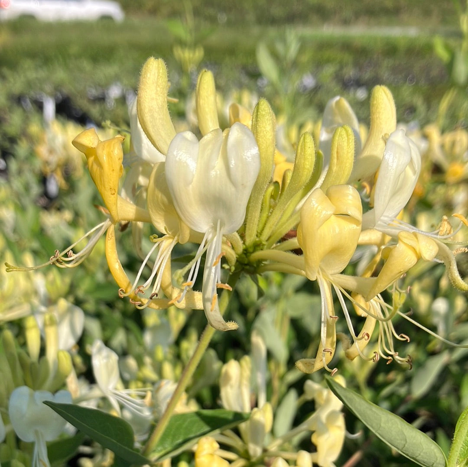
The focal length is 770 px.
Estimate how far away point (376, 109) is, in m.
0.16
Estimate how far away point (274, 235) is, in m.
0.15
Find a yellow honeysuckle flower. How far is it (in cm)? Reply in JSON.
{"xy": [328, 255], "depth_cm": 13.7}
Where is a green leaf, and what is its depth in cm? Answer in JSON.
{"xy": [194, 429], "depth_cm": 16.3}
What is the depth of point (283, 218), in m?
0.15
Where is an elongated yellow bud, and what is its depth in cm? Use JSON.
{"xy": [266, 167], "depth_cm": 14.6}
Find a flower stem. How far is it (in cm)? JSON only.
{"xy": [187, 373], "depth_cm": 15.0}
